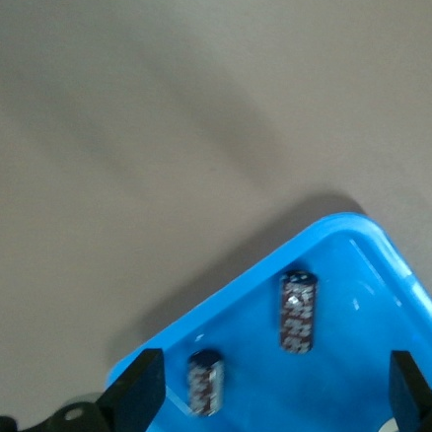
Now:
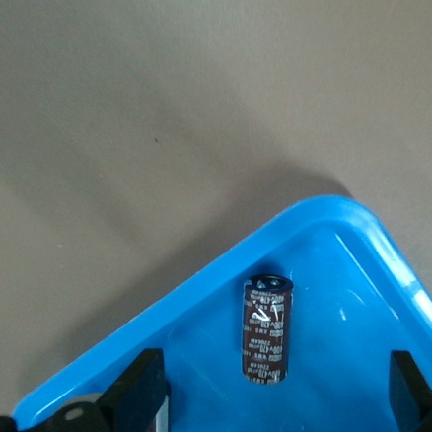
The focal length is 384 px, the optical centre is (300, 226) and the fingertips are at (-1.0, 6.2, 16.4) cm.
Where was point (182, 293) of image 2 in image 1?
[237, 286]
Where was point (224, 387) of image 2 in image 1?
[264, 356]
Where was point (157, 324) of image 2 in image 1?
[215, 310]
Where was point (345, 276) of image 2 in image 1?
[358, 271]
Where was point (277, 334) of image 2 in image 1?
[307, 316]
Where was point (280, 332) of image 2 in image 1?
[309, 314]
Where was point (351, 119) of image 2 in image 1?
[362, 150]
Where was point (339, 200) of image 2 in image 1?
[353, 216]
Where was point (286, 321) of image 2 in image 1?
[313, 306]
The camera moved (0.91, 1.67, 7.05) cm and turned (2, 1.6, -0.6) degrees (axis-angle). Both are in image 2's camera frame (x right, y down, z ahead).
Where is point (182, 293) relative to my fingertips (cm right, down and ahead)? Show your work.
In image 1: (237, 286)
Lens distortion: small
With the camera's turn undone = (237, 286) rotated by (-2, -1.6, 0.6) degrees = (225, 299)
Parallax in x = 225 − 182 = 43 px
Pixels from centre = 225 − 300 = -75 px
Depth = (focal length × move right − pixels from centre × move ahead) ÷ parallax = (384 × 0.91 − (-75) × 7.05) ÷ 43 = (349.44 − (-528.75)) ÷ 43 = 878.19 ÷ 43 = 20.4 cm
Right of the camera = (x − centre x) × depth ÷ focal length = (182 − 300) × 20.4 ÷ 384 = -6.3 cm
Down from the camera = (y − centre y) × depth ÷ focal length = (293 − 226) × 20.4 ÷ 384 = 3.6 cm
Offset = (right, down, depth) − fingertips = (-6.3, 3.6, 20.4) − (-1.0, 6.2, 16.4) = (-5.3, -2.6, 4.0) cm
Between the fingers? no
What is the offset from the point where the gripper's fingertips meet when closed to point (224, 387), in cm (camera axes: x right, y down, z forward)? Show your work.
In image 1: (264, 356)
Lens distortion: small
With the camera's turn undone = (264, 356) rotated by (-2, -1.6, 0.6) degrees = (251, 371)
Parallax in x = 251 − 224 = 27 px
Pixels from centre = 251 − 300 = -49 px
Depth = (focal length × move right − pixels from centre × move ahead) ÷ parallax = (384 × 0.91 − (-49) × 7.05) ÷ 27 = (349.44 − (-345.45)) ÷ 27 = 694.89 ÷ 27 = 25.7 cm
Right of the camera ≈ -5.2 cm
Down from the camera ≈ 10.9 cm
Offset = (right, down, depth) − fingertips = (-5.2, 10.9, 25.7) − (-1.0, 6.2, 16.4) = (-4.2, 4.7, 9.3) cm
Between the fingers? no
